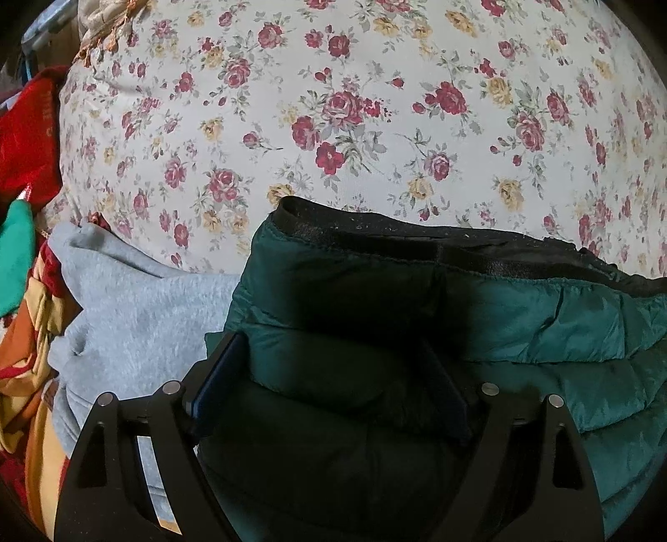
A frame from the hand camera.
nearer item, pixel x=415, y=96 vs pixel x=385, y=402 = pixel x=385, y=402
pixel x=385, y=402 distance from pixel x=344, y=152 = 155 millimeters
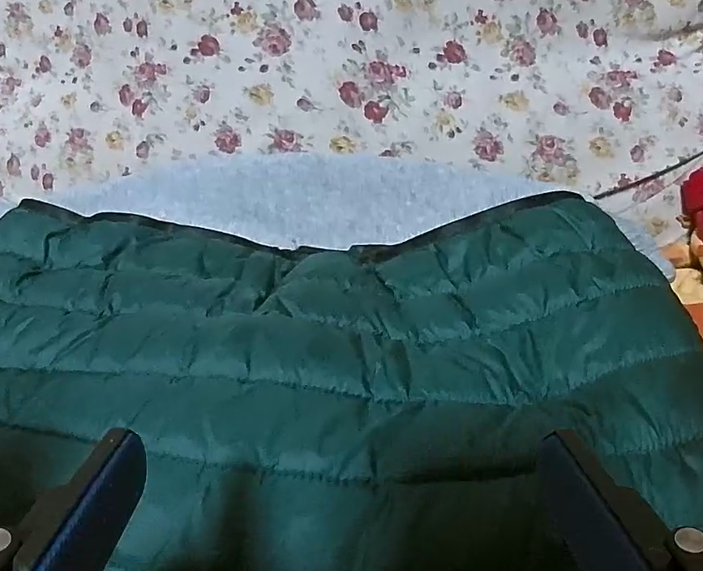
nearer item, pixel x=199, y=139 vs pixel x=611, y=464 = pixel x=611, y=464
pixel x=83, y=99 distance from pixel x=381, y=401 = 526 millimeters
